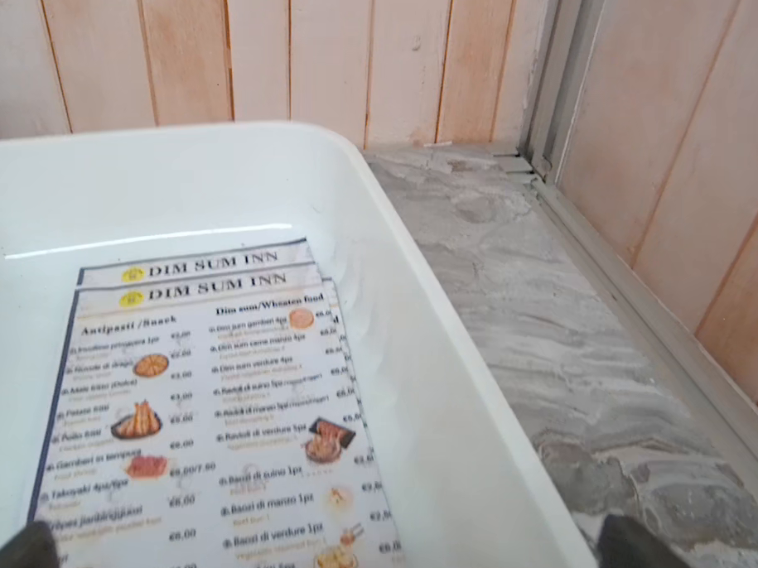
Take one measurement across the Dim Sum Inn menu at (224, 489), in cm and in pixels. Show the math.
Physical size ≈ 14.2 cm
Endpoints: (34, 492), (381, 488)
Size in pixels = √((381 − 34)² + (492 − 488)²) = 347 px
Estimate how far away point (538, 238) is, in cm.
37.2
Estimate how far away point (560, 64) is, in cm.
46.9
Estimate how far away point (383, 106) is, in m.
0.485
